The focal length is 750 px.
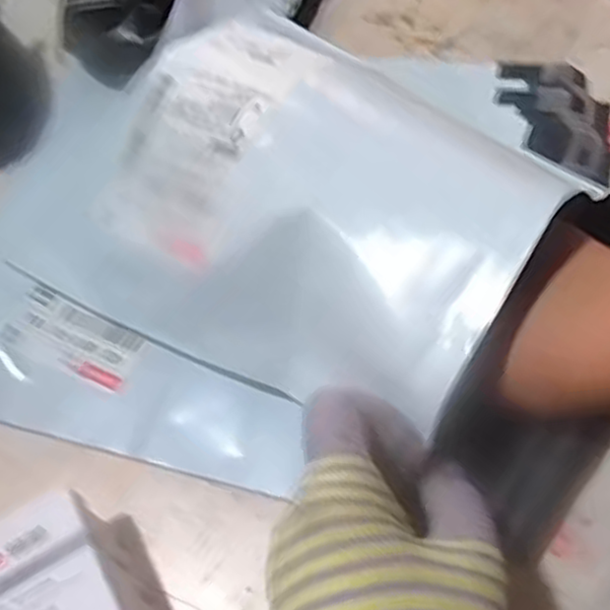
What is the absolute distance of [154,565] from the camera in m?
0.329

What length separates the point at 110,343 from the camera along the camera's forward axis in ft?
1.243

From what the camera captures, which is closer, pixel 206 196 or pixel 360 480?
pixel 360 480

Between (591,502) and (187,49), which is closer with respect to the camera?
(591,502)

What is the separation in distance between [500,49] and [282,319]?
8.92 inches

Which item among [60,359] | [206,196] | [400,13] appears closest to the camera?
[206,196]

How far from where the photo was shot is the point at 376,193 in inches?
12.46

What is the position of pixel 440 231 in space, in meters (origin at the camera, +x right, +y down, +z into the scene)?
(0.055, -0.029, 0.297)

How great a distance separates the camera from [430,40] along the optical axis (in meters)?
0.449

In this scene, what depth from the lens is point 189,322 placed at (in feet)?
1.159

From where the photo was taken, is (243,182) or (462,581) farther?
(243,182)

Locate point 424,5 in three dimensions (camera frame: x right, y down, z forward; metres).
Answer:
(0.075, -0.182, 0.462)

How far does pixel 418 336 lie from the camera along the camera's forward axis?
0.929ft

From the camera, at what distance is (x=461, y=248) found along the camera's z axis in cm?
28.9

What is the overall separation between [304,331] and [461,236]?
78 millimetres

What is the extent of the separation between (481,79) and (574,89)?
2.04 inches

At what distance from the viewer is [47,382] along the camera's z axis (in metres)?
0.374

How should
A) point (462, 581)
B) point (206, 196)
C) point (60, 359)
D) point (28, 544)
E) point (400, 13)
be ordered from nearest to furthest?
point (462, 581) → point (28, 544) → point (206, 196) → point (60, 359) → point (400, 13)

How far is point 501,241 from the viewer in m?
0.283

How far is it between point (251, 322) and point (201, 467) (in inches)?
2.76

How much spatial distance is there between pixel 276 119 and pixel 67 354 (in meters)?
0.152

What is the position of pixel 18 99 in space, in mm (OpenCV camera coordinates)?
(-162, -118, 462)

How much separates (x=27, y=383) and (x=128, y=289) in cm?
6.7
